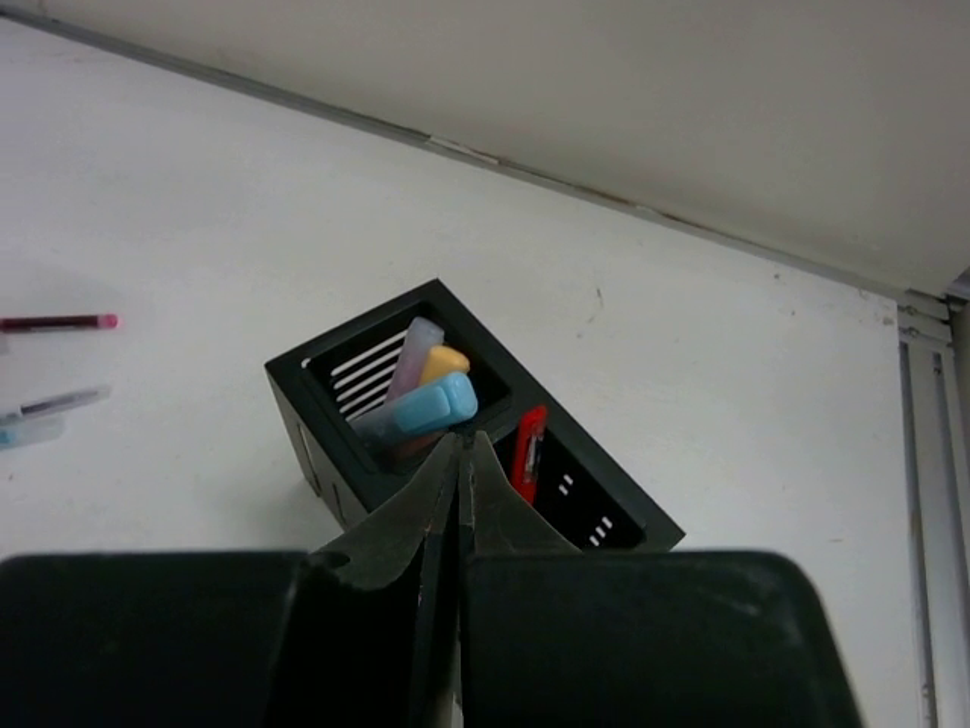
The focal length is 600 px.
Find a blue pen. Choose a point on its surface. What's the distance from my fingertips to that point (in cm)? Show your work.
Where the fingertips would meet: pixel (466, 445), depth: about 14.9 cm
Blue pen: pixel (443, 402), depth: about 27.7 cm
Forward = object depth - fingertip depth = 27.7 - 14.9 = 12.8 cm
Right of the fingertips: about -1.5 cm
Down from the fingertips: about -0.3 cm
Distance = sqrt(forward^2 + right^2 + down^2) = sqrt(12.8^2 + (-1.5)^2 + (-0.3)^2) = 12.9 cm
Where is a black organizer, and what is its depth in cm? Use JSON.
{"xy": [335, 378], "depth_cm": 32.0}
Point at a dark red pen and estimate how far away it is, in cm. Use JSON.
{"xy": [99, 319], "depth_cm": 45.1}
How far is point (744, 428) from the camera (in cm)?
45.4
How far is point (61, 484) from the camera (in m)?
0.381
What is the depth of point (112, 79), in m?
0.645
